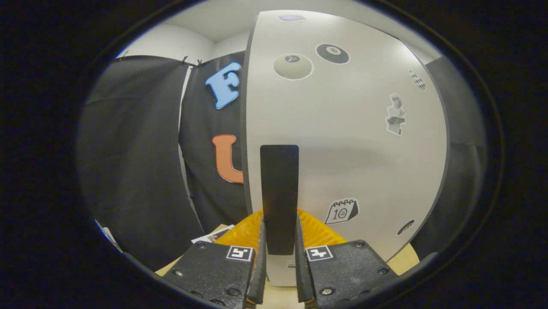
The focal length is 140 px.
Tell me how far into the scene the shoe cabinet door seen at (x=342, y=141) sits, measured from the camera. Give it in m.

Somewhere near 0.145 metres.

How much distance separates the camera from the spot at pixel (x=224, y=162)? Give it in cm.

Around 77.1 centimetres.

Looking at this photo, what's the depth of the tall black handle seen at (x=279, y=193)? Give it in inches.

About 4.4 inches from the camera.

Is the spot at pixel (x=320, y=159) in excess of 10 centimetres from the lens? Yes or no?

yes

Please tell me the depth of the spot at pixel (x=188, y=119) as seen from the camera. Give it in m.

0.789 metres or so.

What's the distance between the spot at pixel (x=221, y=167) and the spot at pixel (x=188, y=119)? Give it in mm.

approx 476 millimetres

